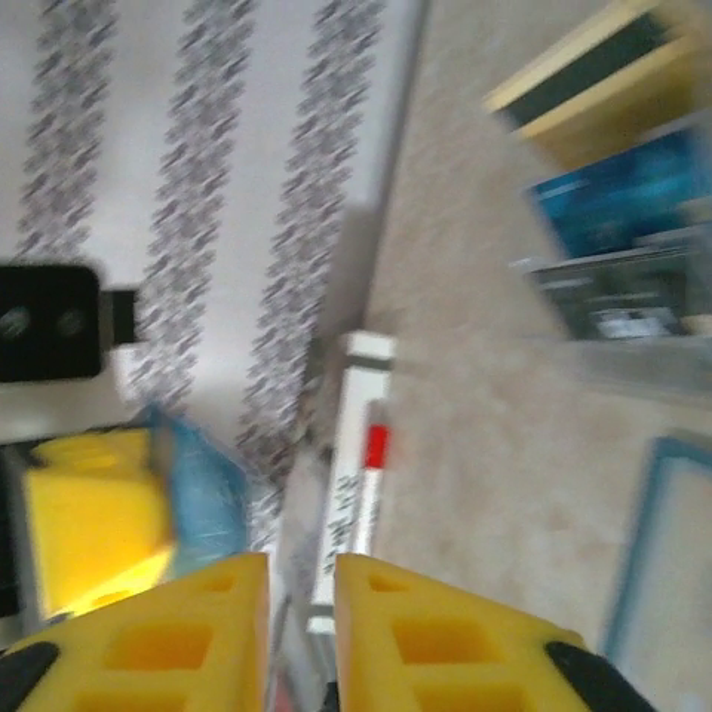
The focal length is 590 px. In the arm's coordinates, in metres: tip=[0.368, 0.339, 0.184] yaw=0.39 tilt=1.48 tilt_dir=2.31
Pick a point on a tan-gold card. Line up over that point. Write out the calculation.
Tan-gold card: pixel (597, 74)
Going straight down, the gripper lands: right of the image
Error right in the image ~ 0.040 m (measured parallel to the ground, though from here the point appears left of the landing spot)
Error up in the image ~ 0.175 m
Image right, in the arm's axes = (cos(yaw), sin(yaw)) = (cos(0.39), sin(0.39)) = (0.925, 0.380)
Image up, in the arm's axes = (-sin(yaw), cos(yaw)) = (-0.380, 0.925)
Move = error right * image right + error up * image up = 0.040 * (0.925, 0.380) + 0.175 * (-0.380, 0.925) = (-0.029, 0.177) m
Goal = tip + move = (0.368, 0.339) + (-0.029, 0.177) = (0.339, 0.516) m
Distance to move = sqrt((-0.029)**2 + 0.177**2) = 0.179 m
Lined up before moving (within 0.02 m)? 0.179 >= 0.02, so no
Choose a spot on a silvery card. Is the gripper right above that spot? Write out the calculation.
Silvery card: pixel (625, 303)
Going straight down, the gripper lands: right of the image
Error right in the image ~ -0.014 m
Error up in the image ~ 0.123 m
Image right, in the arm's axes = (cos(yaw), sin(yaw)) = (cos(0.39), sin(0.39)) = (0.925, 0.380)
Image up, in the arm's axes = (-sin(yaw), cos(yaw)) = (-0.380, 0.925)
Move = error right * image right + error up * image up = -0.014 * (0.925, 0.380) + 0.123 * (-0.380, 0.925) = (-0.060, 0.108) m
Goal = tip + move = (0.368, 0.339) + (-0.060, 0.108) = (0.308, 0.447) m
Distance to move = sqrt((-0.060)**2 + 0.108**2) = 0.124 m
Lined up (within 0.02 m)? 0.124 >= 0.02, so no
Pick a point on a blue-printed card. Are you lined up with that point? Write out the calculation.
Blue-printed card: pixel (637, 190)
Going straight down, the gripper lands: right of the image
Error right in the image ~ 0.019 m (measured parallel to the ground, though from here the point appears left of the landing spot)
Error up in the image ~ 0.140 m
Image right, in the arm's axes = (cos(yaw), sin(yaw)) = (cos(0.39), sin(0.39)) = (0.925, 0.380)
Image up, in the arm's axes = (-sin(yaw), cos(yaw)) = (-0.380, 0.925)
Move = error right * image right + error up * image up = 0.019 * (0.925, 0.380) + 0.140 * (-0.380, 0.925) = (-0.036, 0.137) m
Goal = tip + move = (0.368, 0.339) + (-0.036, 0.137) = (0.332, 0.476) m
Distance to move = sqrt((-0.036)**2 + 0.137**2) = 0.142 m
Lined up (within 0.02 m)? 0.142 >= 0.02, so no
